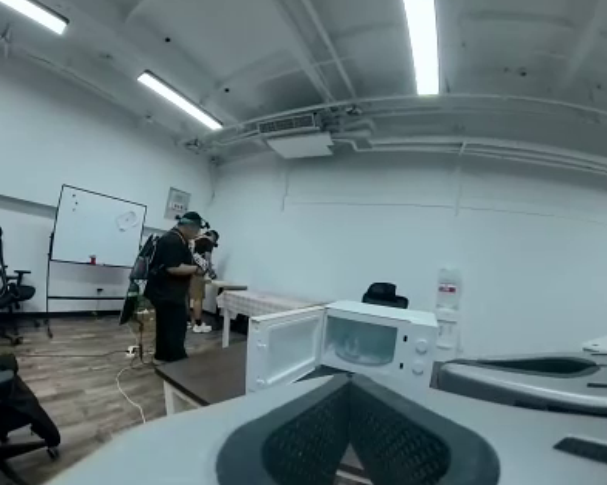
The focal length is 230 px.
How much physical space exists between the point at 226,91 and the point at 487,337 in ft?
15.617

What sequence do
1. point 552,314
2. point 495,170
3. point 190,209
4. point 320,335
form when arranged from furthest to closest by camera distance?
point 190,209 > point 495,170 > point 552,314 > point 320,335

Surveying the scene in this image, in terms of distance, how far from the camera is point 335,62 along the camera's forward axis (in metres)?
2.253

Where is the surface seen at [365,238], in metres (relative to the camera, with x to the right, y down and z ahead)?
(0.824, -0.058, 3.052)

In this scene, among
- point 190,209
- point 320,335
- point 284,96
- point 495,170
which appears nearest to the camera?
point 320,335

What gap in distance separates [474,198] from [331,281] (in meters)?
2.218

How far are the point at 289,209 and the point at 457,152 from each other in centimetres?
253.1

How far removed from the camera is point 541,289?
1.844 metres

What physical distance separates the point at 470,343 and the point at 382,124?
3.010 m

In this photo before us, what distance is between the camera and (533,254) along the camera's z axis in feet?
6.460

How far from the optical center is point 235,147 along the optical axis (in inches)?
170.55

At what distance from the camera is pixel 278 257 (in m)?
3.653

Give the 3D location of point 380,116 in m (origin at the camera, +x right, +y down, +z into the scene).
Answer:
(0.921, -1.615, 2.673)

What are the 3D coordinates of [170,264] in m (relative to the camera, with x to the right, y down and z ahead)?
(-1.160, 0.178, 1.955)

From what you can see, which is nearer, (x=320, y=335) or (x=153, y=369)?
(x=320, y=335)

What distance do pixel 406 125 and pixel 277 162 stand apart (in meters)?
2.244

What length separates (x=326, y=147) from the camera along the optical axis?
3.206 m

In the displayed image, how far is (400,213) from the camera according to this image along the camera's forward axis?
9.470 ft

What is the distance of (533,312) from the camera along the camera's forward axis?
1842mm

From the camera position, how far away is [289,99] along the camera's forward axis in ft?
10.296

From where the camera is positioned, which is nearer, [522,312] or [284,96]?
[522,312]

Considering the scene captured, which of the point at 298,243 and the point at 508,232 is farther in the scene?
the point at 298,243

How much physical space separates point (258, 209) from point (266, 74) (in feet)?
6.796
